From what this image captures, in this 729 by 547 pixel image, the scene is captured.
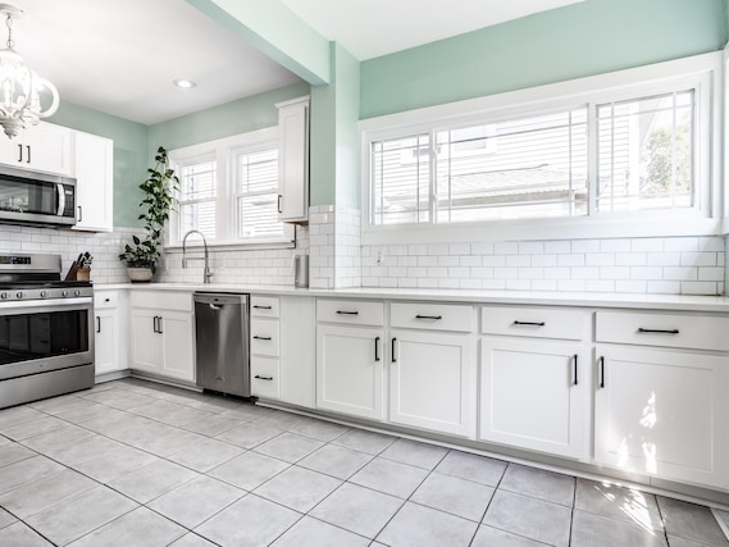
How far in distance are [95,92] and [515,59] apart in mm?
3705

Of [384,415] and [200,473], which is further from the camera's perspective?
[384,415]

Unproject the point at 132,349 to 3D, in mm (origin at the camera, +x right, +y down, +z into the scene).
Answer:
(-2235, 727, 4031)

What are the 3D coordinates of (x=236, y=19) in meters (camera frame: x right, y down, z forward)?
(-0.73, -1.44, 2.40)

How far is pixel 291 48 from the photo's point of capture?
284 cm

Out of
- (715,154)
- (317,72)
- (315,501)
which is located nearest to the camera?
(315,501)

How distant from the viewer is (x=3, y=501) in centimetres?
187

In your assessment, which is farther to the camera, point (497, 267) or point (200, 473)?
point (497, 267)

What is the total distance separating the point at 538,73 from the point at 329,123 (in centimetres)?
148

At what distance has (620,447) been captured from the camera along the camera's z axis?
2088 millimetres

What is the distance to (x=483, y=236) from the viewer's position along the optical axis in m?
3.02

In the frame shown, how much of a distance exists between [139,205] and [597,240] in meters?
4.54

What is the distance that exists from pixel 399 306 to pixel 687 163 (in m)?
1.86

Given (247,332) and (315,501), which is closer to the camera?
(315,501)

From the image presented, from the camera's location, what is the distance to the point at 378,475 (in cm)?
218

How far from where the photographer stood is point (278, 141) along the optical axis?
3657mm

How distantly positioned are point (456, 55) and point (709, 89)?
1.53 m

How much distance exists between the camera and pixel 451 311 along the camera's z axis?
8.16 ft

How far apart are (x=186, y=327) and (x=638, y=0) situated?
393cm

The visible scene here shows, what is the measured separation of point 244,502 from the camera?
1.90 m

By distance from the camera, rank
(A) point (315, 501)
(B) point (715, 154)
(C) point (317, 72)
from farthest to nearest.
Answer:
(C) point (317, 72) → (B) point (715, 154) → (A) point (315, 501)

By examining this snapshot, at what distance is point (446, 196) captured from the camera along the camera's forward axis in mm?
3225

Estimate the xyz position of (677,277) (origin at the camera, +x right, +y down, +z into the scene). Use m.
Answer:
(1.79, 0.02, 2.51)
